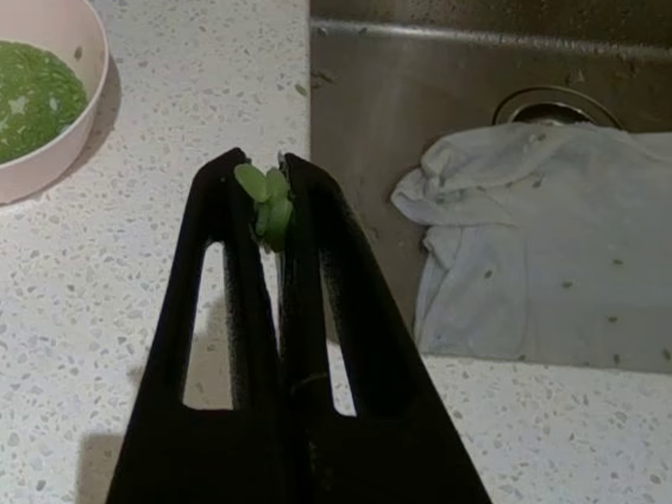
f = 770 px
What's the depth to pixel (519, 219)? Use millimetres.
583 millimeters.

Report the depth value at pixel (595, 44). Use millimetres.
680 millimeters.

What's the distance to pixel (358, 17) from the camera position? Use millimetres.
652 millimeters.

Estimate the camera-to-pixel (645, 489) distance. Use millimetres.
324 millimeters.

